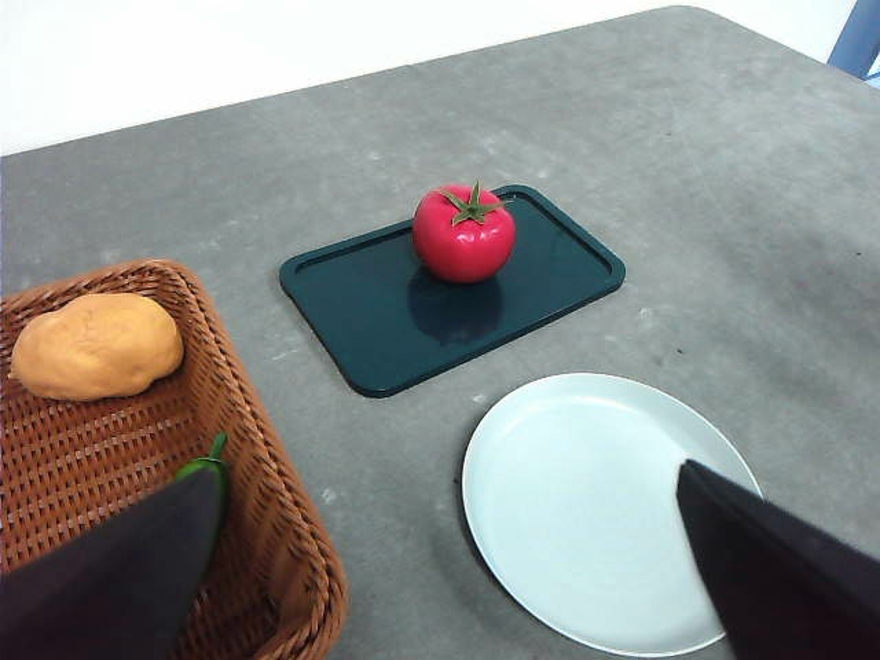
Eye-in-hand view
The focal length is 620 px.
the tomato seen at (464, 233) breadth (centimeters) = 8.1
